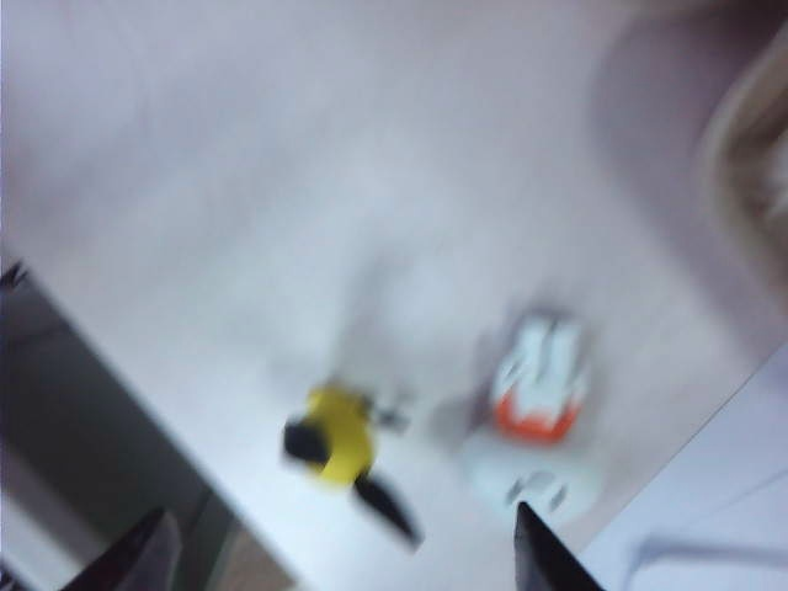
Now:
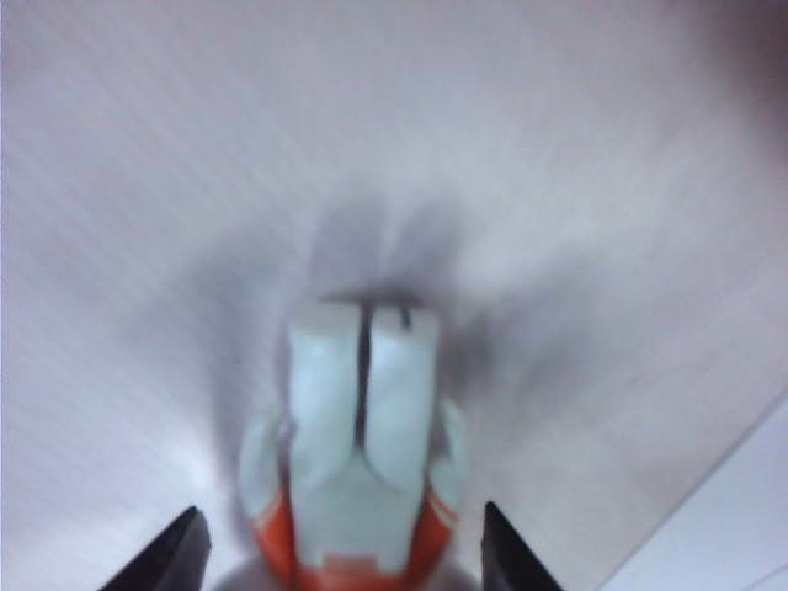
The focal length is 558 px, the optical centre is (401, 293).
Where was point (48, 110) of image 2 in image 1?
[456, 260]
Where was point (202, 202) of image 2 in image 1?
[497, 298]
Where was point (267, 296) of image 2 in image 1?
[510, 336]
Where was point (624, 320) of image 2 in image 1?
[651, 369]
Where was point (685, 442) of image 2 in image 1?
[674, 431]
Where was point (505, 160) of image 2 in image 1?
[611, 299]
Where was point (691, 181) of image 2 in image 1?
[680, 317]
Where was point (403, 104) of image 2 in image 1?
[578, 275]
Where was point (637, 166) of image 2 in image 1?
[660, 308]
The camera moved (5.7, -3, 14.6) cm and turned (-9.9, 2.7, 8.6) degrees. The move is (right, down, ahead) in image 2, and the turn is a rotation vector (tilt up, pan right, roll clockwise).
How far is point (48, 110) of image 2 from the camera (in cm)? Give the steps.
Same point in image 1: (456, 260)
Lens distortion: small
Corrected for the turn = (456, 260) rotated by (9.9, -2.7, -8.6) degrees = (418, 156)
Disparity in x = 418 - 48 = 370 px
Pixels from centre = 418 - 401 = 17 px
Depth = (focal length * move right - pixels from centre * move ahead) / disparity = (558 * 5.7 - 17 * 14.6) / 370 = (3180.6 - 248.2) / 370 = 2932.4 / 370 = 7.9 cm
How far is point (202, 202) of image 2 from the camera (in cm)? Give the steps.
Same point in image 1: (497, 298)
Lens distortion: small
Corrected for the turn = (497, 298) rotated by (9.9, -2.7, -8.6) degrees = (464, 189)
Disparity in x = 464 - 202 = 262 px
Pixels from centre = 464 - 401 = 63 px
Depth = (focal length * move right - pixels from centre * move ahead) / disparity = (558 * 5.7 - 63 * 14.6) / 262 = (3180.6 - 919.8) / 262 = 2260.8 / 262 = 8.6 cm
